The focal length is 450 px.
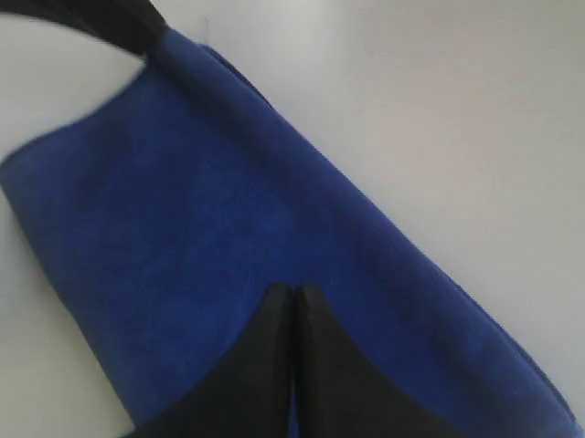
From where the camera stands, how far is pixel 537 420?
0.638 ft

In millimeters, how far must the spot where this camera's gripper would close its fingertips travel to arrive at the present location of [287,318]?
24

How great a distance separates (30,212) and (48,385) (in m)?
0.098

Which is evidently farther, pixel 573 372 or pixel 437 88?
pixel 437 88

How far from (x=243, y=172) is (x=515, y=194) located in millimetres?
151

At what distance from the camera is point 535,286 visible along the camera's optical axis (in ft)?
0.750

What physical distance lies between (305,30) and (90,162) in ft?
0.534

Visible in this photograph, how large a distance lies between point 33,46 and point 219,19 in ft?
0.448

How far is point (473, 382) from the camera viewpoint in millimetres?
203

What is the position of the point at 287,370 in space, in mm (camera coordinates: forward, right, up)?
(90, -1, -34)

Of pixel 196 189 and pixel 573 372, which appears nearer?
pixel 573 372

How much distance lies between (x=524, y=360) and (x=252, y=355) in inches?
6.88

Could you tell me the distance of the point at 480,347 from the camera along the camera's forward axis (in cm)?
20.9

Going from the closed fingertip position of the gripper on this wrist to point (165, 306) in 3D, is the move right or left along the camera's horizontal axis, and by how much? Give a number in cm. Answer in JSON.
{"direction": "left", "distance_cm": 6.6}

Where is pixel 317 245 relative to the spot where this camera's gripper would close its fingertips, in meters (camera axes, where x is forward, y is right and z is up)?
(0.119, 0.015, 0.007)

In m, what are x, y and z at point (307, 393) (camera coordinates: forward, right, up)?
(0.076, 0.003, -0.033)

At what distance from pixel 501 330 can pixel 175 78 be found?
0.232 metres

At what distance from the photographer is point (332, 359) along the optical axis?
0.081 meters

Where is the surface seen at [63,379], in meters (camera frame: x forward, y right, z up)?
(0.244, -0.122, -0.097)

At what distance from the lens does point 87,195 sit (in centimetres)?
26.6

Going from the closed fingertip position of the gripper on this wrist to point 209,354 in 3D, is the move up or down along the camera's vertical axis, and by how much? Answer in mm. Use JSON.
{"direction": "down", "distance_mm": 47}

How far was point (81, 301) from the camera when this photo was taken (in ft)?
0.811

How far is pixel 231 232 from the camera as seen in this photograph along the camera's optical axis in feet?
0.819

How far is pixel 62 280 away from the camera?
25.2 centimetres

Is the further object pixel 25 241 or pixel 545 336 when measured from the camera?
pixel 25 241
